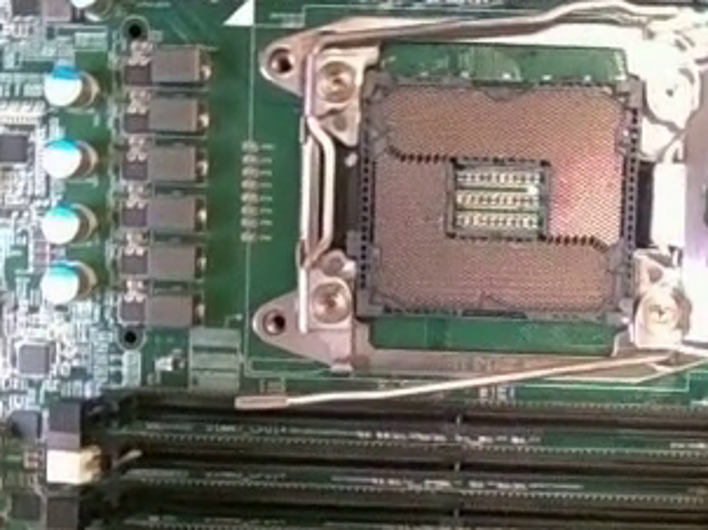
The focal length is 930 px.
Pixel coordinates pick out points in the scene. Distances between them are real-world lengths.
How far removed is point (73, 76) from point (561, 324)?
0.11 meters

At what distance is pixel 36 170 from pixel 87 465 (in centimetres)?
6.6

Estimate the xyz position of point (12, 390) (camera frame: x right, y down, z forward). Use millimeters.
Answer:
(-75, 28, 208)

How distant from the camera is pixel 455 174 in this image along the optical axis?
0.20m

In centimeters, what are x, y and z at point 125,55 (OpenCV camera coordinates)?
(-4.9, -4.5, 20.5)

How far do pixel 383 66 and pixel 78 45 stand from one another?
6.6 centimetres

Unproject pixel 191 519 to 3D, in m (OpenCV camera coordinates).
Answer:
(-0.035, 0.055, 0.200)

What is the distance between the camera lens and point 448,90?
7.72 inches

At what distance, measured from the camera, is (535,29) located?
0.645 ft

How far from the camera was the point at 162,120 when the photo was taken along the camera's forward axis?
0.20m

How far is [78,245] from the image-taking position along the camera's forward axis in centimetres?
20.5

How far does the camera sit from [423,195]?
19.7 cm

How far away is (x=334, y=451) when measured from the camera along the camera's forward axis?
197mm

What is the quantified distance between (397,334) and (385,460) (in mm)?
27

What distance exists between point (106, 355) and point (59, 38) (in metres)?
0.07

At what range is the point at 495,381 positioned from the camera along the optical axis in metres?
0.19

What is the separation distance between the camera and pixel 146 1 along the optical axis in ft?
0.67

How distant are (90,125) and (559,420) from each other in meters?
0.12
